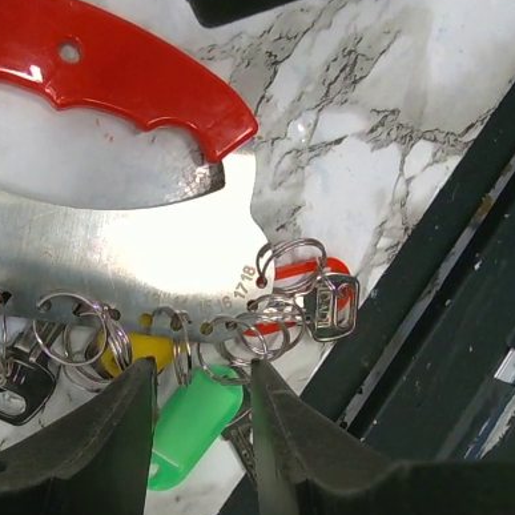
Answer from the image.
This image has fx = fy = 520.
Prompt: Nudge the green tag at x=201, y=409 a little leftward in the picture: are the key at x=15, y=402 and the green tag at x=201, y=409 then further apart or closer together?
Response: closer together

Prompt: Printed on a clear overhead transparency and flipped over, which side of the green tag at x=201, y=409 would the key at x=15, y=402 show up on, right or left?
Response: right

